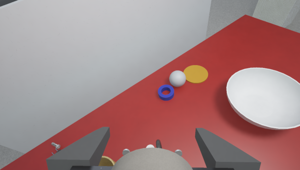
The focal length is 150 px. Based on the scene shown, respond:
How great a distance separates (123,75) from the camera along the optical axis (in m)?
0.829

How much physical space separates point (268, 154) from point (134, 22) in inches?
25.45

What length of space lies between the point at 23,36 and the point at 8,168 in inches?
15.71

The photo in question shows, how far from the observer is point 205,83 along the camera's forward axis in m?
0.536

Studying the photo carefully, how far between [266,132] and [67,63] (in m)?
0.704

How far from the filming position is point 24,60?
0.518 meters

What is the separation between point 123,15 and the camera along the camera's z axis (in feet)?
2.051

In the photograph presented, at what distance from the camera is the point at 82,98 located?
75.9 centimetres

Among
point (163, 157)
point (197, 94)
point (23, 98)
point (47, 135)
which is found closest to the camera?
point (163, 157)

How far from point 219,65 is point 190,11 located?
41.7cm

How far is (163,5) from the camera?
0.711 metres

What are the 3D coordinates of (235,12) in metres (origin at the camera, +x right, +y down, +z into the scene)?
(1.036, -0.873, 1.855)

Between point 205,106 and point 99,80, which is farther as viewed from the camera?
point 99,80

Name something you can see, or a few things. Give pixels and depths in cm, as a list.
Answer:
- bolt (55,145): 46.3 cm
- coaster (195,74): 56.2 cm
- ball (177,78): 50.2 cm
- bowl (265,98): 46.3 cm

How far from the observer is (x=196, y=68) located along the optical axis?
0.579m

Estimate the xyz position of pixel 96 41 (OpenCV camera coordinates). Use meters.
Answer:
(-0.219, -0.178, 0.625)

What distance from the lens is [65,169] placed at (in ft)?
0.366
